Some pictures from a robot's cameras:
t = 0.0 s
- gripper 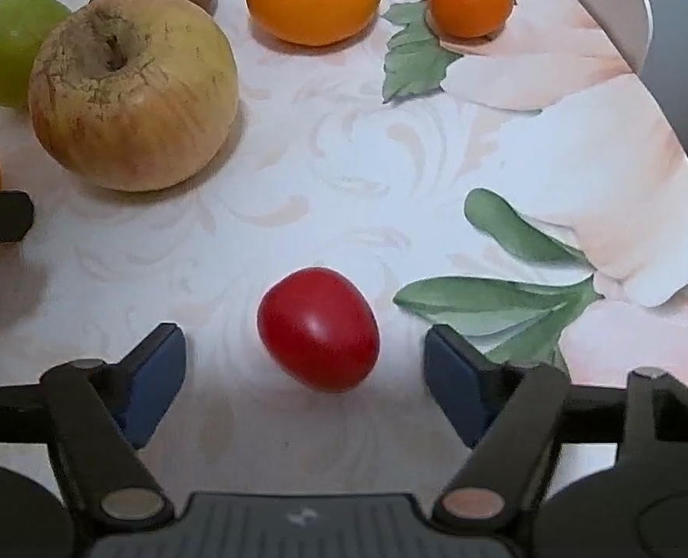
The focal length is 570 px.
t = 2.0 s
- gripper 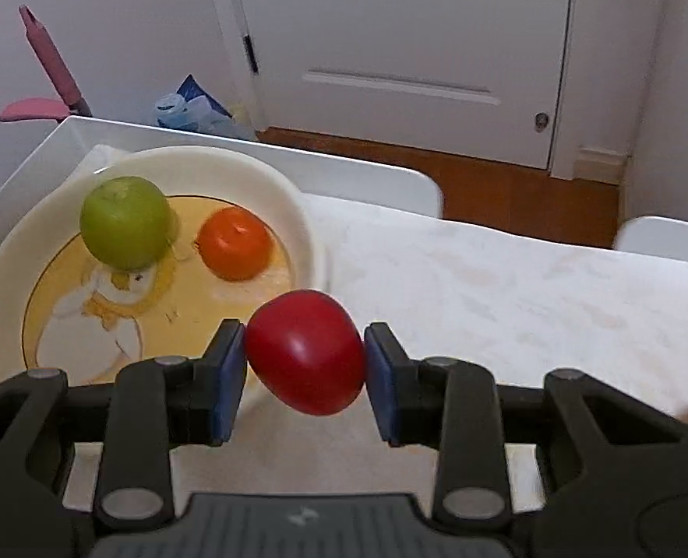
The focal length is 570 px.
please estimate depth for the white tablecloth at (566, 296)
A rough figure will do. 30 centimeters
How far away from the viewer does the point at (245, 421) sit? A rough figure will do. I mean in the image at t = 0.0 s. 17 centimeters
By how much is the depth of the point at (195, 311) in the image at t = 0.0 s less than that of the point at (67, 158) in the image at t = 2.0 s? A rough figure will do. 20 centimeters
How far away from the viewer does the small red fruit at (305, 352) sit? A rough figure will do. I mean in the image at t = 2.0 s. 13 centimeters
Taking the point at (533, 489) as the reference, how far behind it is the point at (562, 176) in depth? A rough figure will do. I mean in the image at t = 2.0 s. 112 centimeters
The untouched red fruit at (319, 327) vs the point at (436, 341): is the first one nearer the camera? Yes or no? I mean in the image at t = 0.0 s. no
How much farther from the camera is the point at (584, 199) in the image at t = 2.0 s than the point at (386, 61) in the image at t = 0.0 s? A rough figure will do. 108 centimeters
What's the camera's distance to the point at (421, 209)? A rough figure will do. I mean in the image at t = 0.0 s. 20 centimeters
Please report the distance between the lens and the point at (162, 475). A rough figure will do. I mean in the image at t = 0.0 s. 16 centimeters
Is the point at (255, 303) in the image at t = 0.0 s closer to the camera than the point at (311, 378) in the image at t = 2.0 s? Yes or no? no
